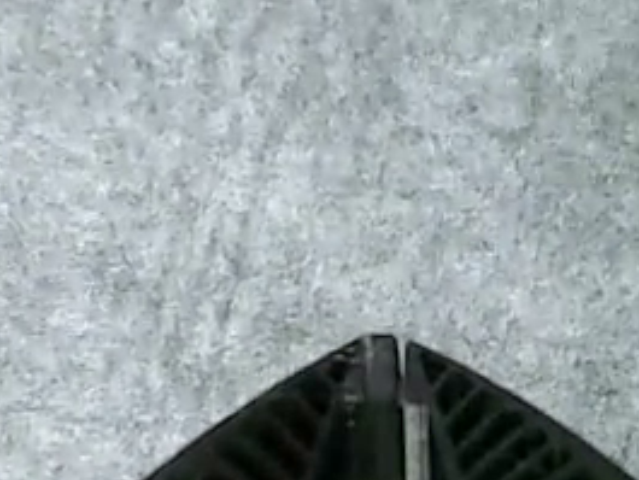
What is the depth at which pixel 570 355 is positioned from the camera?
198mm

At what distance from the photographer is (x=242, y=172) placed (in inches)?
7.69

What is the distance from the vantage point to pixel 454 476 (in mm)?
107

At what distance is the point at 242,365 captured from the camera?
206 millimetres

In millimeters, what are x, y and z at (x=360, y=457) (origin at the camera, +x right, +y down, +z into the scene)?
(5, 24, 123)

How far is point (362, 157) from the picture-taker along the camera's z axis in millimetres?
192

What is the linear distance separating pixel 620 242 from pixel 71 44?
4.01 inches

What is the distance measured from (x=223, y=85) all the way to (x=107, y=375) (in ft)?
0.194

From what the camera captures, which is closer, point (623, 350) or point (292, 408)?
point (292, 408)

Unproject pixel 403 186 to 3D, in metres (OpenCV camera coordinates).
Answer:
(0.015, -0.009, 0.193)

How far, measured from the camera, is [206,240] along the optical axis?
200mm

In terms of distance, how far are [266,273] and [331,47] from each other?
0.141 feet

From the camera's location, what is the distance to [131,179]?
0.198 metres

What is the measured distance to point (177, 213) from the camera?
19.9 cm

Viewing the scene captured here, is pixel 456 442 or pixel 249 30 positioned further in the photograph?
pixel 249 30

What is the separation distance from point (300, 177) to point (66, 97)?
43mm

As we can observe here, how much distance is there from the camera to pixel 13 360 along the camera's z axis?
211 mm

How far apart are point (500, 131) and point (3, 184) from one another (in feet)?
0.290

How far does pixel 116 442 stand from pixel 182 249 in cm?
4.1

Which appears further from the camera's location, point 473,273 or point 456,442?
point 473,273

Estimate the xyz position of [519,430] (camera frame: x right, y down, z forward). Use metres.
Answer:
(0.020, 0.020, 0.111)
